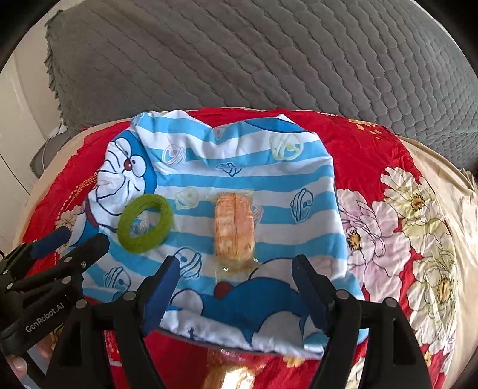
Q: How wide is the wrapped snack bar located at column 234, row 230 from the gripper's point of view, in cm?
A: 3.8 centimeters.
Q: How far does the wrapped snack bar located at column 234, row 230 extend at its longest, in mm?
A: 85 millimeters.
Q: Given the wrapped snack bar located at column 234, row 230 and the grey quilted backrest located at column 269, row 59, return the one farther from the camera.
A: The grey quilted backrest.
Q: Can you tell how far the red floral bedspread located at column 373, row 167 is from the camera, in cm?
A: 23.2 centimeters.
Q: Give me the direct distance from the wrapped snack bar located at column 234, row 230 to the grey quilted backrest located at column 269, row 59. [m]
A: 0.401 meters.
